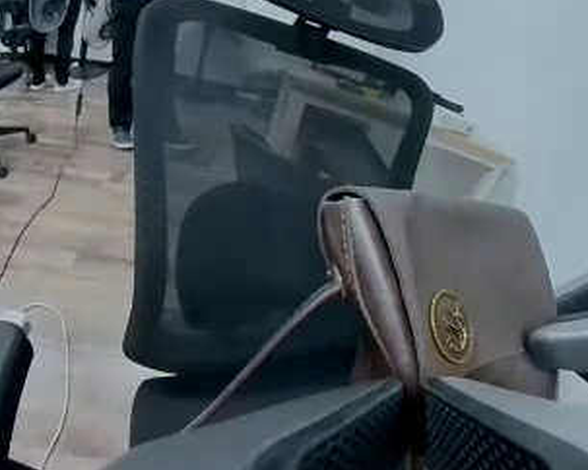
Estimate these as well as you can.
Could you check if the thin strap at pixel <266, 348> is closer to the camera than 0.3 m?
No.
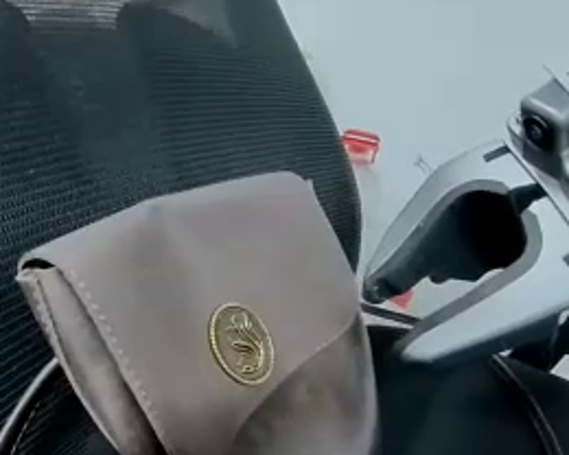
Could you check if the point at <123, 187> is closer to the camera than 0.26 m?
Yes.
